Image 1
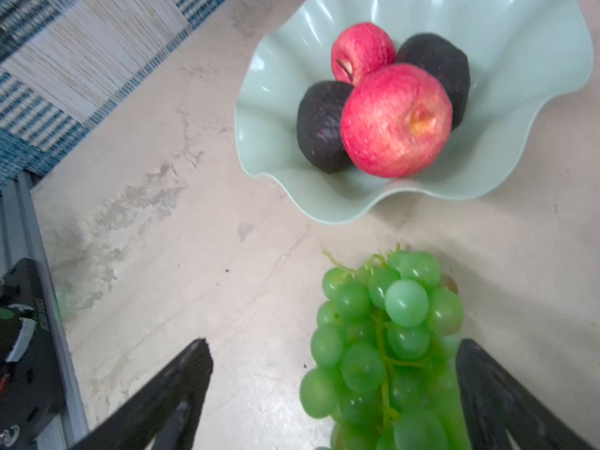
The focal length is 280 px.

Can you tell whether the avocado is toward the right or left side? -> right
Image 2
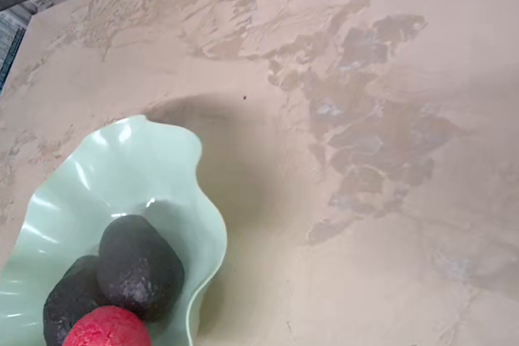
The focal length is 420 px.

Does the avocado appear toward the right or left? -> left
